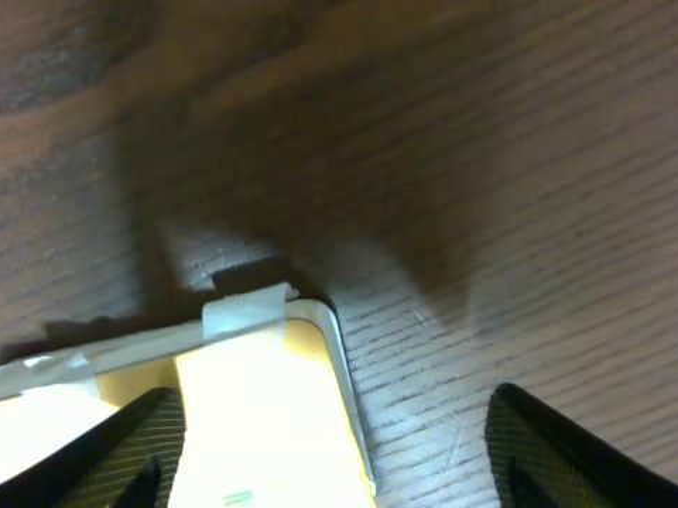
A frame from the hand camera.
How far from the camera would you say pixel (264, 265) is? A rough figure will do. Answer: About 102 mm
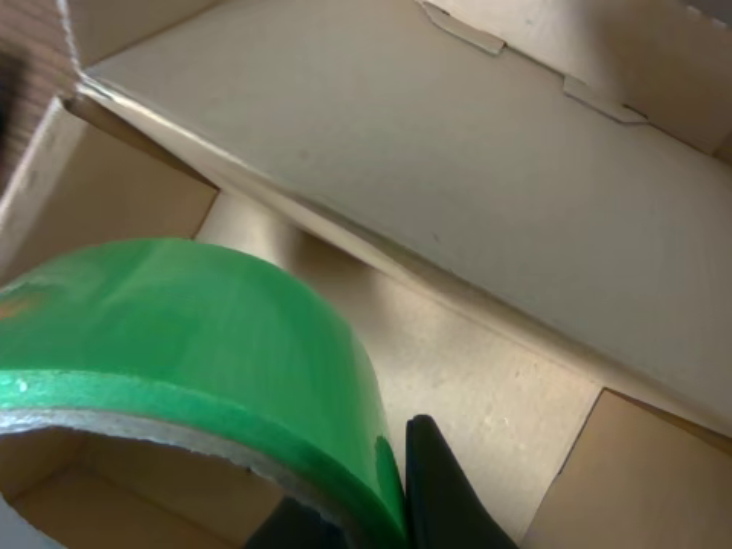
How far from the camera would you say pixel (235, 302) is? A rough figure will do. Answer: About 80 mm
